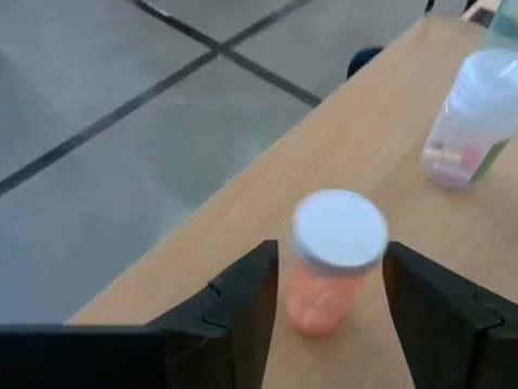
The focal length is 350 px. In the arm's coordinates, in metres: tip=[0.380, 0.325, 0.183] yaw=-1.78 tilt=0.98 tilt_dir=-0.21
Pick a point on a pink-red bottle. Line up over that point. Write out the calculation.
Pink-red bottle: at (329, 283)
Spot straight below the gripper: (337, 258)
Error right in the image ≈ -0.003 m
Error up in the image ≈ -0.010 m
Image right, in the arm's axes = (cos(yaw), sin(yaw)) = (cos(-1.78), sin(-1.78)) = (-0.208, -0.978)
Image up, in the arm's axes = (-sin(yaw), cos(yaw)) = (0.978, -0.208)
Move = error right × image right + error up × image up = -0.003 × (-0.208, -0.978) + (-0.010) × (0.978, -0.208) = (-0.009, 0.005) m
New position = tip + move = (0.380, 0.325) + (-0.009, 0.005) = (0.371, 0.330) m
Distance to move = √((-0.009)² + 0.005²) = 0.010 m
Lined up before the move (within 0.02 m)? 0.010 < 0.02, so yes
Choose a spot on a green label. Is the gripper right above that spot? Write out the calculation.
Green label: at (489, 161)
Spot straight below the gripper: (337, 258)
Error right in the image ≈ 0.078 m
Error up in the image ≈ 0.063 m
Image right, in the arm's axes = (cos(yaw), sin(yaw)) = (cos(-1.78), sin(-1.78)) = (-0.208, -0.978)
Image up, in the arm's axes = (-sin(yaw), cos(yaw)) = (0.978, -0.208)
Move = error right × image right + error up × image up = 0.078 × (-0.208, -0.978) + 0.063 × (0.978, -0.208) = (0.045, -0.089) m
New position = tip + move = (0.380, 0.325) + (0.045, -0.089) = (0.425, 0.236) m
Distance to move = √(0.045² + (-0.089)²) = 0.100 m
Lined up (within 0.02 m)? 0.100 ≥ 0.02, so no
